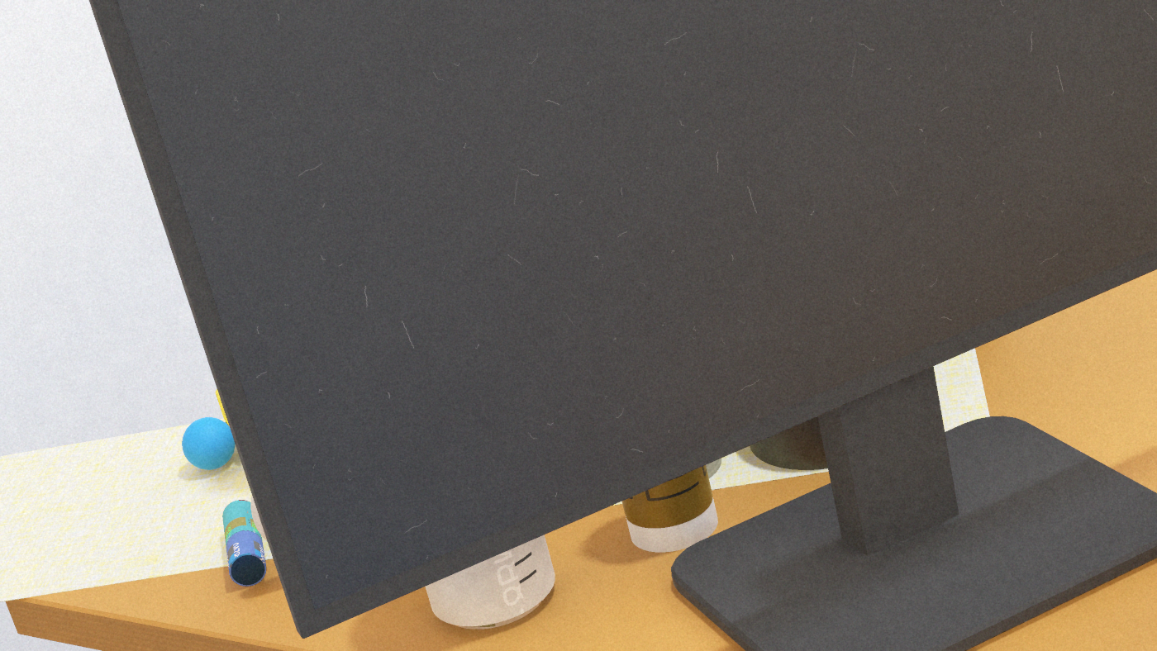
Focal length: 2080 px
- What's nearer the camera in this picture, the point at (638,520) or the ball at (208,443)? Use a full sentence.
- The point at (638,520) and the ball at (208,443) differ in depth, and the closer of them is the point at (638,520).
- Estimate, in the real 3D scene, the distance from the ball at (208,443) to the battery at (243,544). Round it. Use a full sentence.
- The ball at (208,443) and the battery at (243,544) are 6 inches apart.
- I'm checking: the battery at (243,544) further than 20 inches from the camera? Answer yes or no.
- Yes
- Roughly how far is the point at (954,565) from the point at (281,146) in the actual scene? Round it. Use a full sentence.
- Between the point at (954,565) and the point at (281,146), the distance is 16 inches.
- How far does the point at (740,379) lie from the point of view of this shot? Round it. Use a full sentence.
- The camera is separated from the point at (740,379) by 38 inches.
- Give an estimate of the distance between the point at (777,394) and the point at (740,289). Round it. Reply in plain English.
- Straight-line distance, the point at (777,394) to the point at (740,289): 2 inches.
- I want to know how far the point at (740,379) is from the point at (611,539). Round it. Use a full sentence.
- A straight line from the point at (740,379) to the point at (611,539) would be 8 inches long.
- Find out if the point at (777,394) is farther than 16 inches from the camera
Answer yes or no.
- Yes
